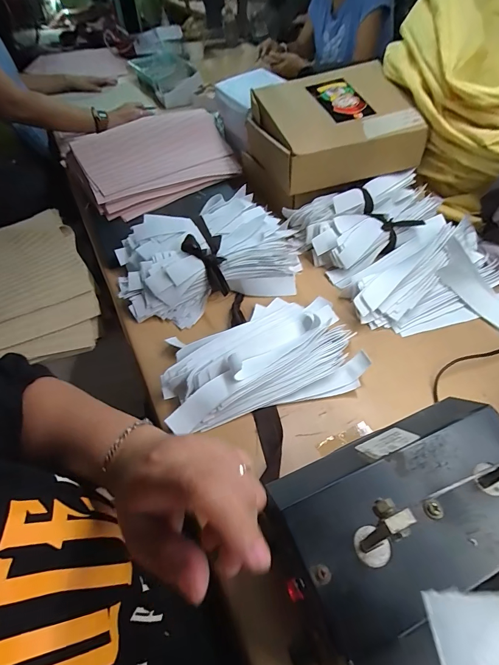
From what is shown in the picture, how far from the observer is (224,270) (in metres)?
0.519

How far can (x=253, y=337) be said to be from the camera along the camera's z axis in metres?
0.469

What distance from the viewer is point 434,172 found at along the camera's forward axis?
0.631 meters

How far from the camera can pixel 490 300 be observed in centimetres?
52.2

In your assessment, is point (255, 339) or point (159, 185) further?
point (159, 185)

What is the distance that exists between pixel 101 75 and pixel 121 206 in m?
1.000

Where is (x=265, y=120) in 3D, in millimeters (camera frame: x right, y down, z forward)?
(28, -365, 584)

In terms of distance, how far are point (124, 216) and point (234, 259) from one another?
10.98 inches

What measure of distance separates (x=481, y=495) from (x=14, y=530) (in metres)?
0.283

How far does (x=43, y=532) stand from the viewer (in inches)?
7.54

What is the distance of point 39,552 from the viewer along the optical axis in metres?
0.188

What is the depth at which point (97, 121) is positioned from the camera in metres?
0.883

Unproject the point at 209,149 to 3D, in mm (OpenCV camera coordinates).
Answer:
(-91, -417, 773)

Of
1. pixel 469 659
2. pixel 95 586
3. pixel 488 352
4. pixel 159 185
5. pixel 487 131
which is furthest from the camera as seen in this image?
pixel 159 185

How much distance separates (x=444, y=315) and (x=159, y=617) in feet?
1.655

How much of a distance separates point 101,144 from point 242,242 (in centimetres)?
48.8

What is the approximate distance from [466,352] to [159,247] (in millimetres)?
481

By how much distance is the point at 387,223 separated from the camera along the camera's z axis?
568 mm

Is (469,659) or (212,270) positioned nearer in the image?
(469,659)

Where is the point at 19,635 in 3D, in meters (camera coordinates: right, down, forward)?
(-0.115, 0.152, 0.170)

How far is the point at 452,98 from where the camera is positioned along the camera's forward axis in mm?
534

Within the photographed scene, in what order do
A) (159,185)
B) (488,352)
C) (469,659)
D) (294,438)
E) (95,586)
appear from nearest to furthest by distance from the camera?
(469,659)
(95,586)
(294,438)
(488,352)
(159,185)

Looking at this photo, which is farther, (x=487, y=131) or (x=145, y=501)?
(x=487, y=131)
